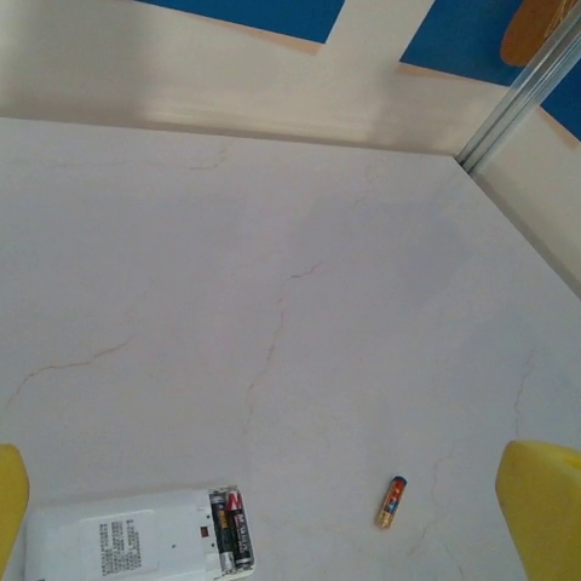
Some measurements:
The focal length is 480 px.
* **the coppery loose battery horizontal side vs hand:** Right.
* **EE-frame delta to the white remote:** 7.5 cm left, then 16.4 cm down, then 10.5 cm forward.
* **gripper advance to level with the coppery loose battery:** 17.6 cm.
